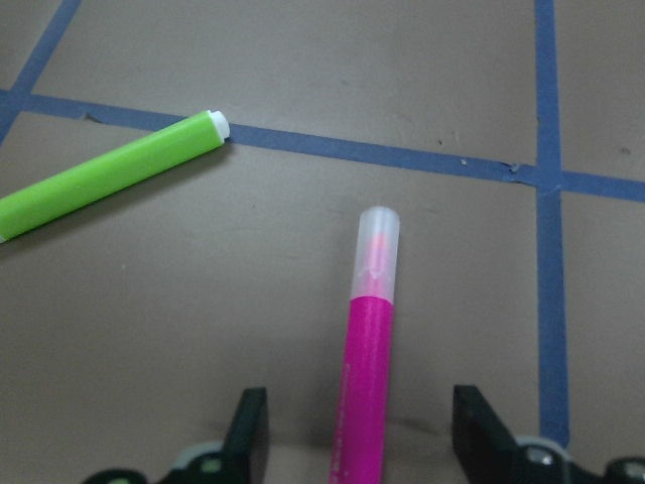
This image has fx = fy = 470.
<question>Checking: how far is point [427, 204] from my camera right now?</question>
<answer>about 19.2 cm</answer>
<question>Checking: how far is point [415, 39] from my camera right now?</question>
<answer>about 22.9 cm</answer>
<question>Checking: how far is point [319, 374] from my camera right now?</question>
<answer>about 16.5 cm</answer>
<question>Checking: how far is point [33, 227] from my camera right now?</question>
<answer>about 18.7 cm</answer>
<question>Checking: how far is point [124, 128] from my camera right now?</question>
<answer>about 20.9 cm</answer>
